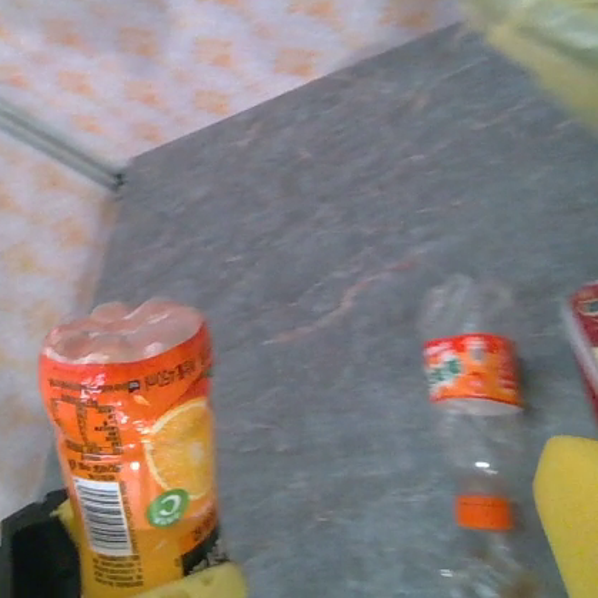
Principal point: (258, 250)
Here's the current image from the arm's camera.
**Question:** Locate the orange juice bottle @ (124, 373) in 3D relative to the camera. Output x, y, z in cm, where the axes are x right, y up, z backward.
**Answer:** (-4.6, -4.2, -19.0)

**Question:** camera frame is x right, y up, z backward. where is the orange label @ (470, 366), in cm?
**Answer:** (13.1, -7.1, -34.4)

